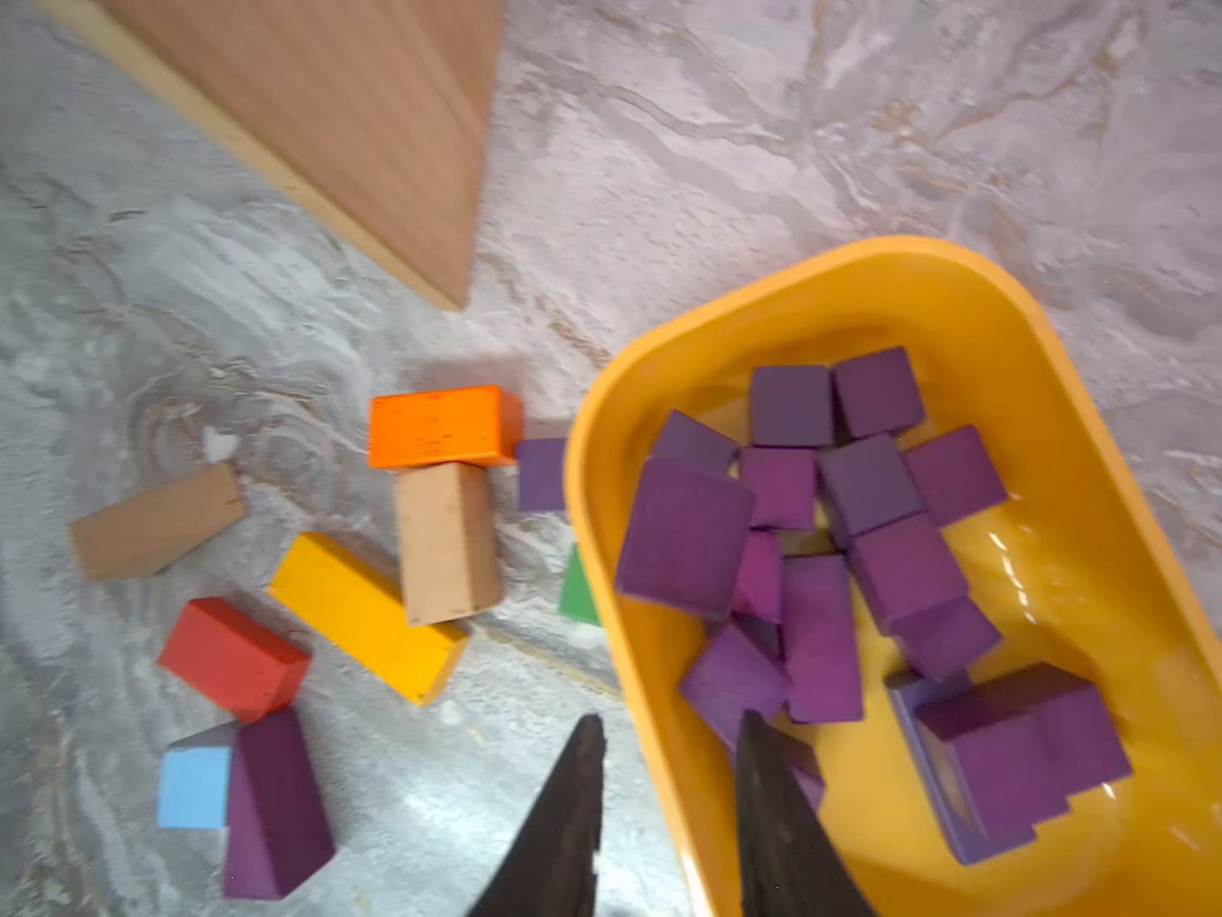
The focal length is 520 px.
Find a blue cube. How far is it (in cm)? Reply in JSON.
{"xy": [200, 756], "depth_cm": 21.2}
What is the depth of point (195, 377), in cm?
27.2
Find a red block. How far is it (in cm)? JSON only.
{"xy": [241, 666], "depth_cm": 23.1}
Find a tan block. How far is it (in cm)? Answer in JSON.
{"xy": [444, 504], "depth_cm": 21.6}
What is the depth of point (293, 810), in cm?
21.6
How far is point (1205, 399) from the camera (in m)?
0.214
